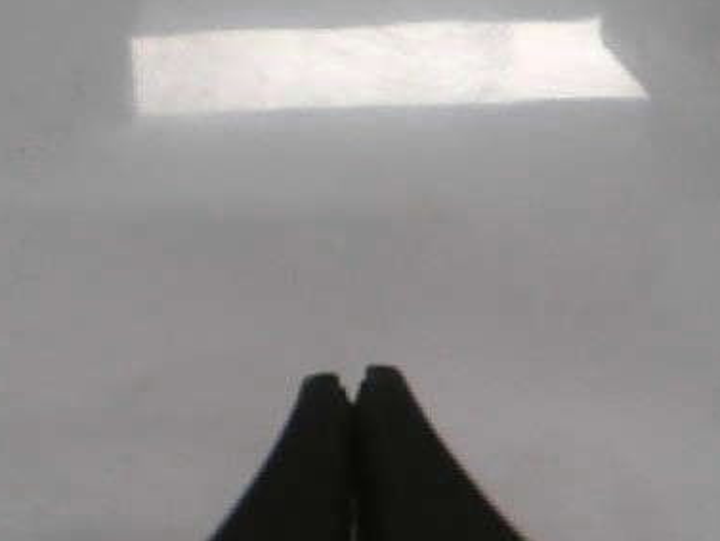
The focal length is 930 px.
Depth of pixel (564, 324) from the viewer? Answer in a sentence. It's about 6.4 inches away.
Based on this photo, what's the distance between pixel (358, 253) and pixel (58, 127)? Tell me briefly. Just about 2.4 inches.
dist pixel (520, 43) to pixel (489, 337)? Answer in a sentence. It's about 2.2 inches.
camera to pixel (58, 127) distance pls
Tell me briefly. Estimated at 6.7 inches.
Pixel (358, 253) — depth? Tell me briefly. Maybe 6.5 inches.
Estimate the distance between the camera and pixel (520, 43). Tell me briefly. 6.8 inches.
How far from the camera would you say pixel (350, 320) is? Tell me briefly. 6.5 inches.
Let me know the depth of pixel (489, 337). Tell me briefly. Estimated at 6.4 inches.
